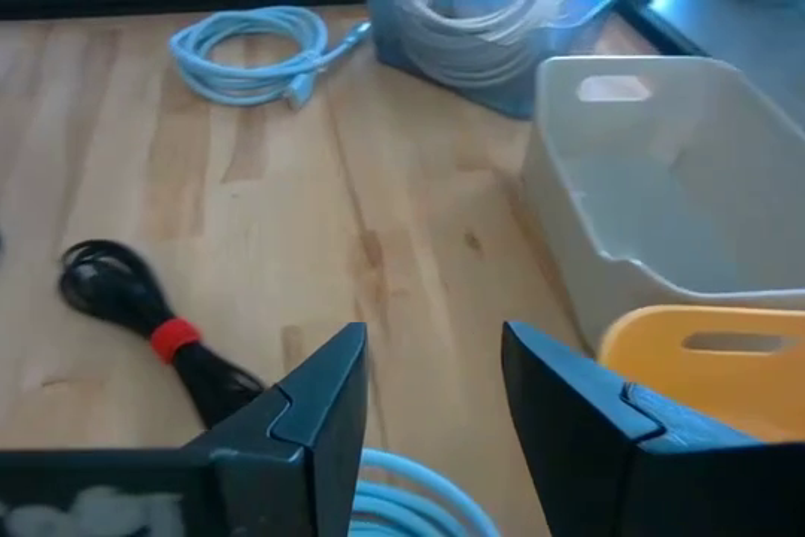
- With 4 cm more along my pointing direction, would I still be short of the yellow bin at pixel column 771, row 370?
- Yes
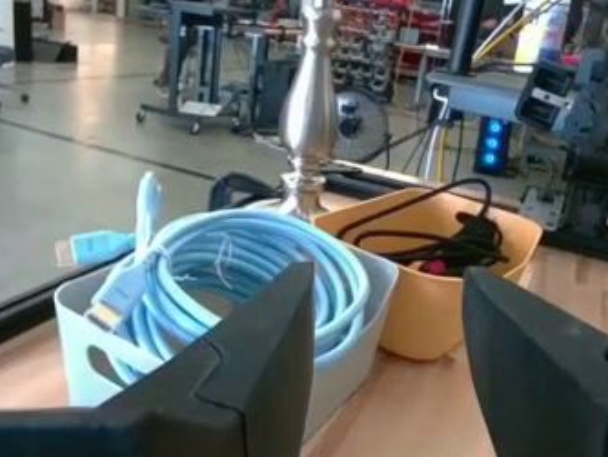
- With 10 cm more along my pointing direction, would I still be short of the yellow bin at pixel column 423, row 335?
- Yes
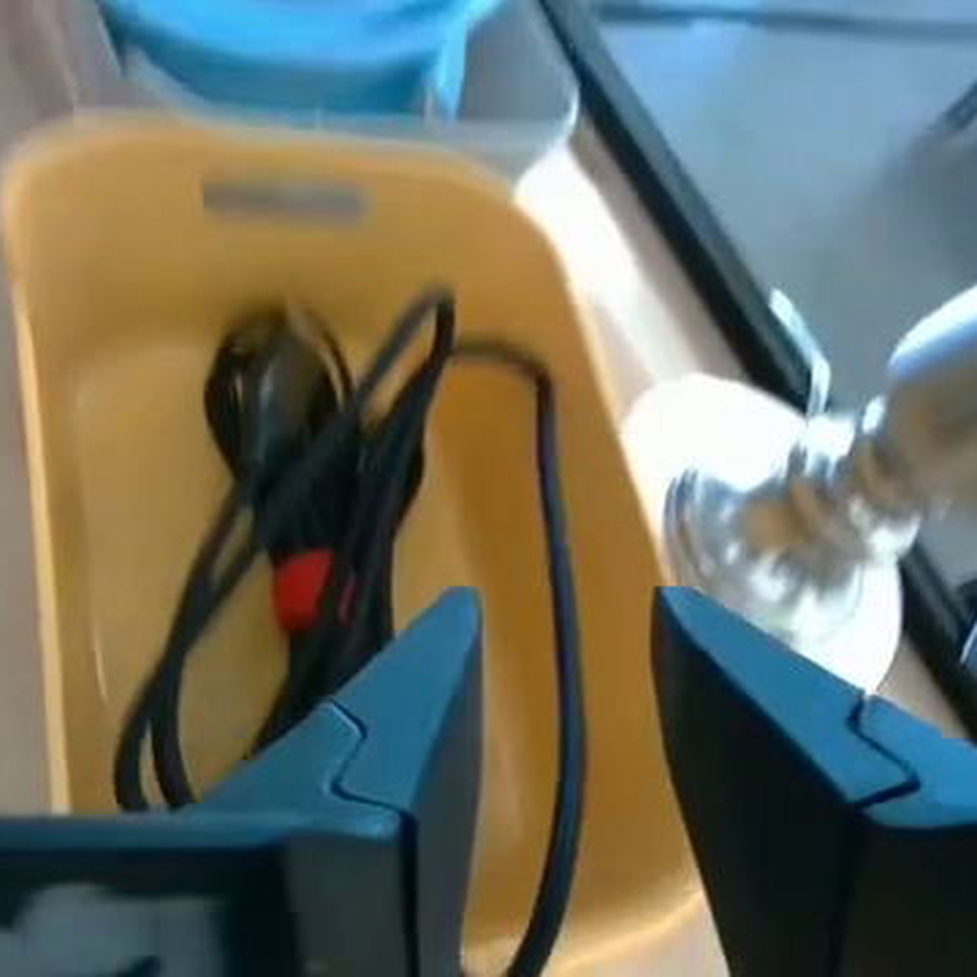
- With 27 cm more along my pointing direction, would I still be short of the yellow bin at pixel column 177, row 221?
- No
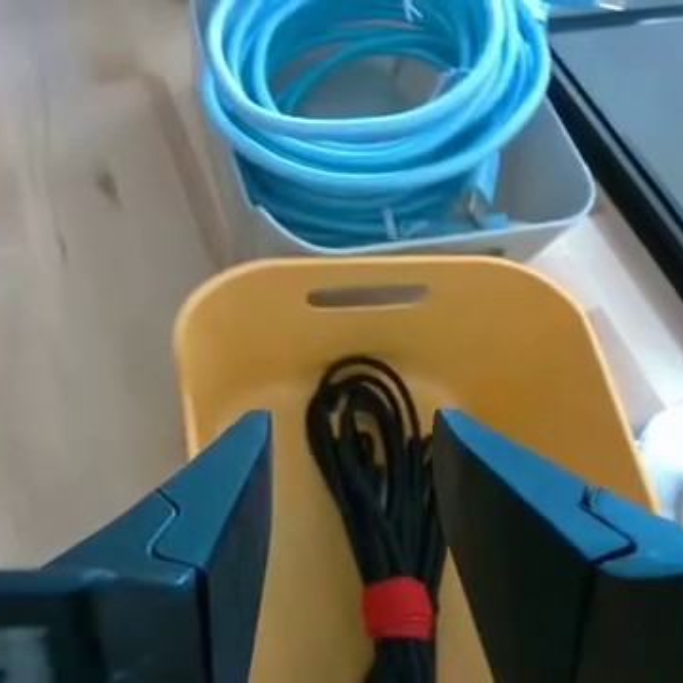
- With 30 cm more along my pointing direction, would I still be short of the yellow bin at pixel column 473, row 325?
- No
